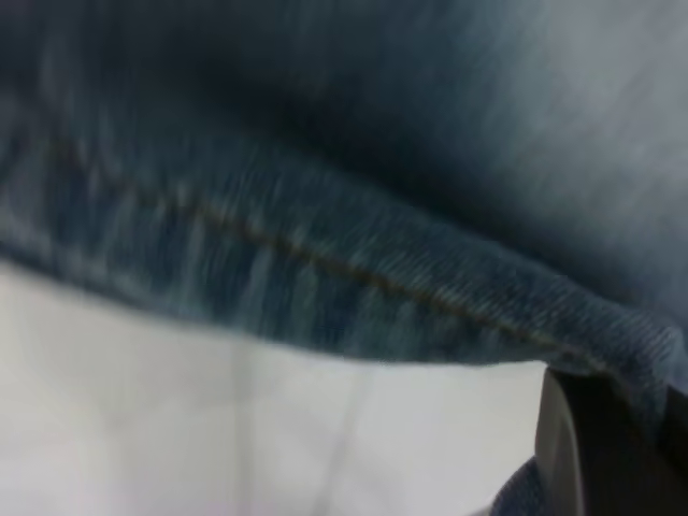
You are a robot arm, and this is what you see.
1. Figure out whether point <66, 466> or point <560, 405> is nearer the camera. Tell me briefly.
Going with point <560, 405>.
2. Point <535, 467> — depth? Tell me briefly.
About 12.7 cm from the camera.
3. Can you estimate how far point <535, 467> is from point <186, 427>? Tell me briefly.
About 11.2 cm.
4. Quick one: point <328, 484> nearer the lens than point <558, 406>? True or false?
false
